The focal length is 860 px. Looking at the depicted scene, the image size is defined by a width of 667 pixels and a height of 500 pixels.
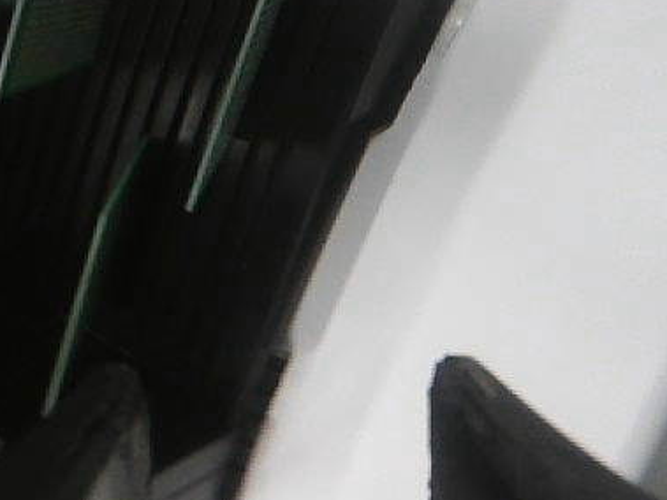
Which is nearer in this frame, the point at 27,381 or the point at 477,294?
the point at 27,381

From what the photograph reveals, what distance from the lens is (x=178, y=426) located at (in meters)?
0.27

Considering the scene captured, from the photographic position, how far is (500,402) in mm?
104

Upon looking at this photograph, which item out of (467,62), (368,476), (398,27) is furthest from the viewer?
(368,476)

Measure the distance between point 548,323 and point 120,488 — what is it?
0.19 metres

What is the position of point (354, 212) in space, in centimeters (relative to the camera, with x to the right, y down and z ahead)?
(0.7, -1.3, 28.8)

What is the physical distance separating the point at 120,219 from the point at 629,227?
0.16 m

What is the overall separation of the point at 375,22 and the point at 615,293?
0.11 metres

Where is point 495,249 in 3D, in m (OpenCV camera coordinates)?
(0.051, 0.000, 0.276)

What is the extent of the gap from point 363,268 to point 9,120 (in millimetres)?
133

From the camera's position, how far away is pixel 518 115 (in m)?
0.27

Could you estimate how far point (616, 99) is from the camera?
26.1 centimetres

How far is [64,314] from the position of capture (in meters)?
0.30

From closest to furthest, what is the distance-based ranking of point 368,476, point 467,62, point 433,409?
point 433,409 < point 467,62 < point 368,476

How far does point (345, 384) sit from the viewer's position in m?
0.30

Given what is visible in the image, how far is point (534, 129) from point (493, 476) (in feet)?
0.63

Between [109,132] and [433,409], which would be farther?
[109,132]

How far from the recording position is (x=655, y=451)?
27.2 cm

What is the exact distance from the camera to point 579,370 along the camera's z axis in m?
0.27

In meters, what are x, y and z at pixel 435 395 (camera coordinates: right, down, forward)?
(0.013, 0.019, 0.115)

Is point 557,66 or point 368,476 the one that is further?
point 368,476

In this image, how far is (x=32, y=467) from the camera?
0.292 feet

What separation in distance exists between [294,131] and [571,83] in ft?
0.28
